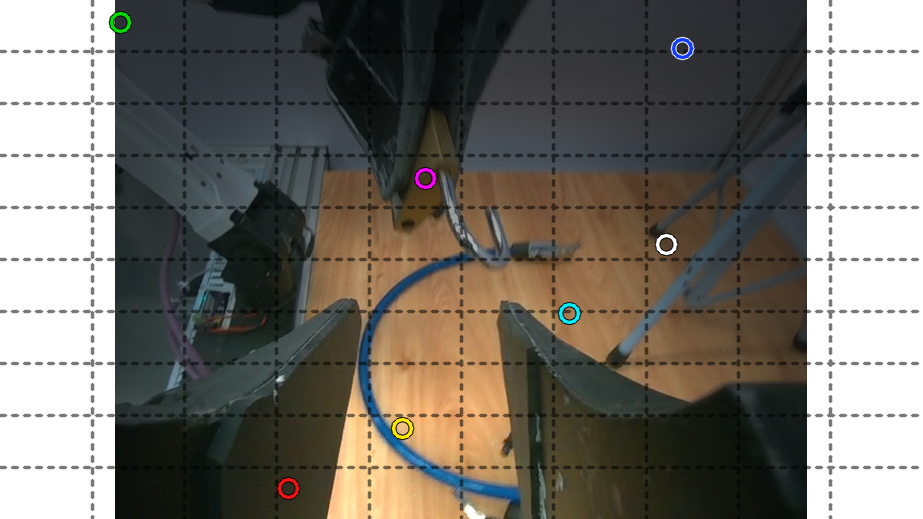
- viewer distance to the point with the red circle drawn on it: 3 inches
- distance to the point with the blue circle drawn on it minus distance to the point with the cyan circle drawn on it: 4 inches
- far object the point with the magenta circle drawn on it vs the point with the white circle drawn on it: the point with the white circle drawn on it
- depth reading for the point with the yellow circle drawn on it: 18 inches
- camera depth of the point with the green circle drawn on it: 23 inches
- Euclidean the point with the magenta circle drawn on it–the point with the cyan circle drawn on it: 18 inches
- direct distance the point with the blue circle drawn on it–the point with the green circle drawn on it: 31 inches
